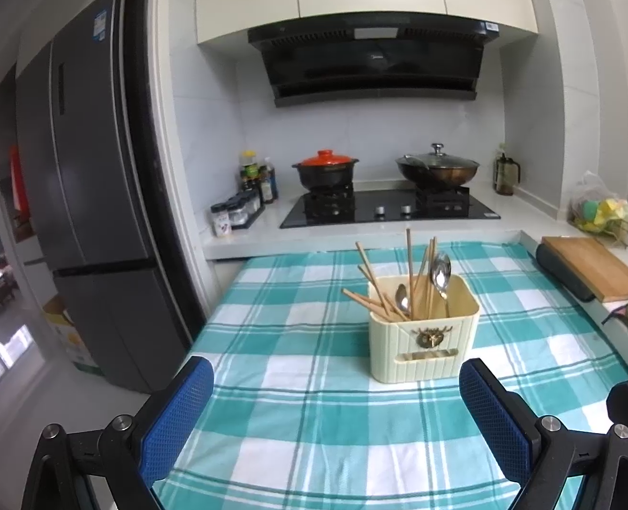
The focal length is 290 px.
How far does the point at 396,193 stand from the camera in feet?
3.957

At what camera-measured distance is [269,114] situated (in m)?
1.255

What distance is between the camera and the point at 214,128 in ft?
3.332

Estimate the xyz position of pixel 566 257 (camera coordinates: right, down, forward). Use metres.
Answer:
(0.609, -0.008, 0.523)

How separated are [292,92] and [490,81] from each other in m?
0.921

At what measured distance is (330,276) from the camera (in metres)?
0.752

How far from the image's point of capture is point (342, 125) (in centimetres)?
124.3

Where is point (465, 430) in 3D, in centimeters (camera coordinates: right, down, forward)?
(20.3, 23.7, 31.0)

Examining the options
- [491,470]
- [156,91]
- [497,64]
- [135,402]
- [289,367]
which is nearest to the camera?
[491,470]

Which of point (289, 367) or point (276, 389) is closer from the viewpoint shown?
point (276, 389)

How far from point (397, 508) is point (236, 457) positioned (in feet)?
0.731

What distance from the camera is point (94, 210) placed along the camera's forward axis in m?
0.864

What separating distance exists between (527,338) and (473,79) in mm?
1083

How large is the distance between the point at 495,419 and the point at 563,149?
109.5 centimetres

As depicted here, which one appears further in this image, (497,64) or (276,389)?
(497,64)

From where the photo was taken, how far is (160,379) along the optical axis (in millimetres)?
1190

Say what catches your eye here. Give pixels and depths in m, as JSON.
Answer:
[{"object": "cream holder", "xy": [424, 336], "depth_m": 0.369}]

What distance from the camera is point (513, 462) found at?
0.174 feet
